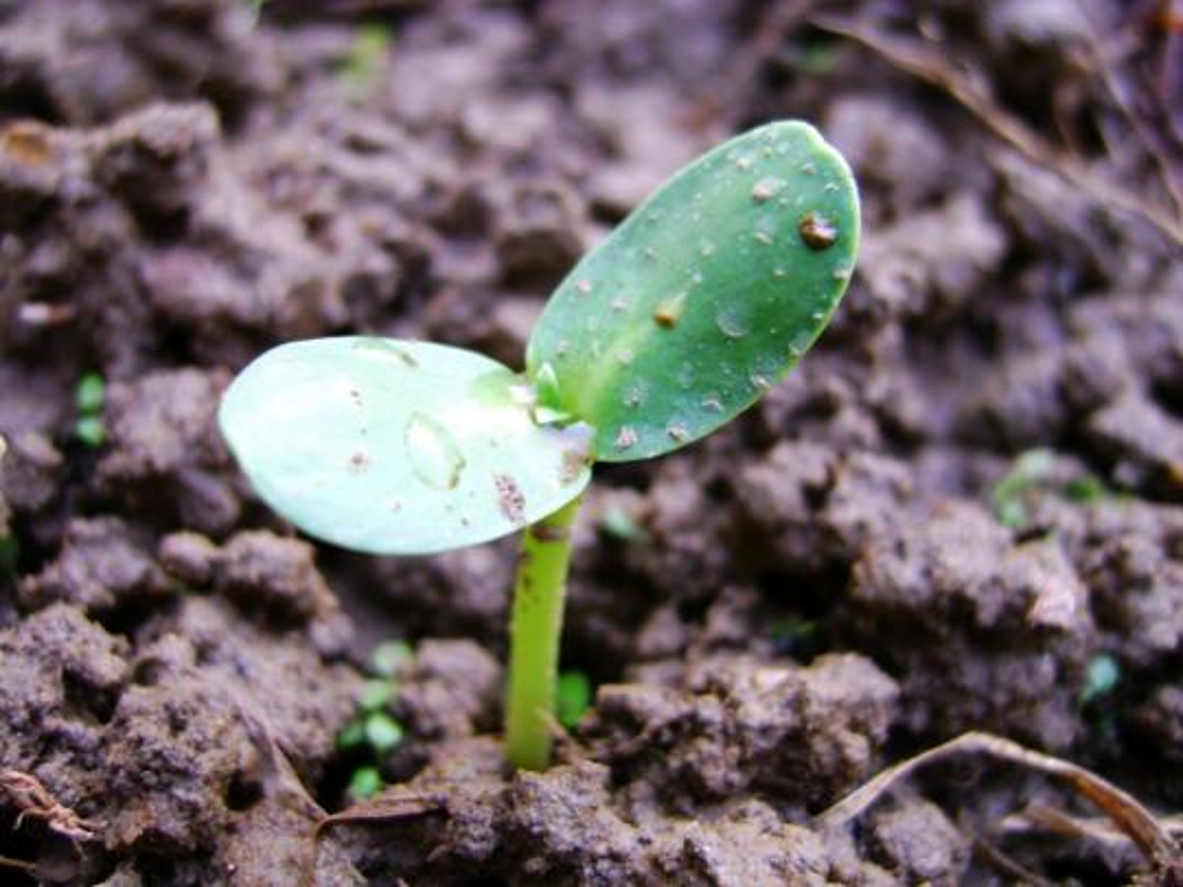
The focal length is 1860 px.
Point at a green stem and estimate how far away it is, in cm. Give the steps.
Position in the image: (537, 636)
Edge pixels: (522, 767), (559, 509)
Apparent size = sqrt((559 - 522)**2 + (767 - 509)**2) = 261 px
Actual size ~ 2.0 cm
Depth = focal length * actual size / apparent size = 1860 * 2.0 / 261 = 14.3 cm
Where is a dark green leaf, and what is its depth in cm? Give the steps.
Position in the image: (702, 294)
Edge pixels: (579, 417), (837, 154)
Apparent size = sqrt((837 - 579)**2 + (417 - 154)**2) = 368 px
Actual size ~ 2.6 cm
Depth = focal length * actual size / apparent size = 1860 * 2.6 / 368 = 13.1 cm
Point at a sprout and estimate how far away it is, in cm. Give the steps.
Position in the image: (575, 388)
Edge pixels: (320, 537), (855, 200)
Apparent size = sqrt((855 - 320)**2 + (537 - 200)**2) = 632 px
Actual size ~ 4.4 cm
Depth = focal length * actual size / apparent size = 1860 * 4.4 / 632 = 12.9 cm
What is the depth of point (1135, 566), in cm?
15.7
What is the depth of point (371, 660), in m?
0.163
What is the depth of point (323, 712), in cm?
15.3
